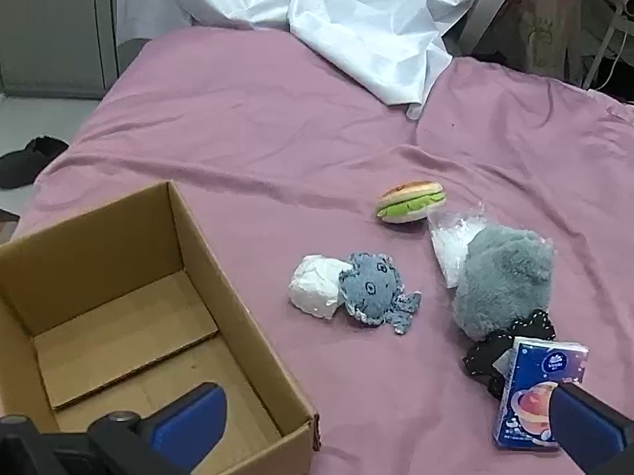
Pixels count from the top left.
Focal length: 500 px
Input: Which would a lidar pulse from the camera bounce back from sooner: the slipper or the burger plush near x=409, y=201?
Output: the burger plush
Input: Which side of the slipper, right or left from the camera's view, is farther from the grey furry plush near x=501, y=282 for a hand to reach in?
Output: left
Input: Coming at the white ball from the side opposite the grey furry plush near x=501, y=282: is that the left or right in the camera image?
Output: left
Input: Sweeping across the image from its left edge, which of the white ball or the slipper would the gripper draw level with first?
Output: the slipper
